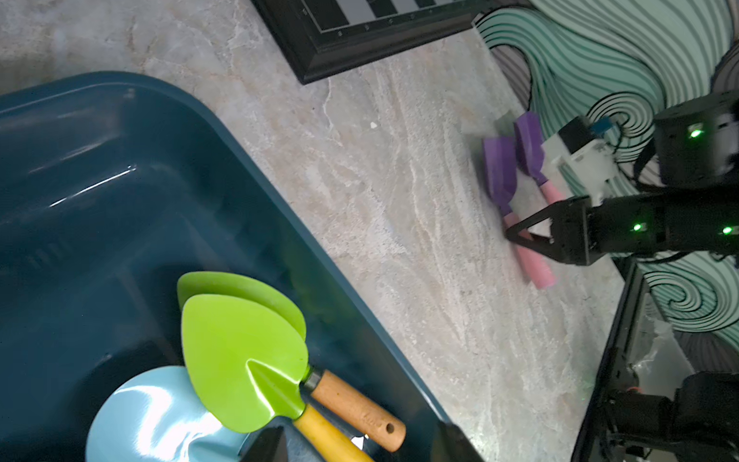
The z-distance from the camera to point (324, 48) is 31cm.
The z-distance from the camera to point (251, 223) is 23cm.
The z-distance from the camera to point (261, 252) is 24cm.
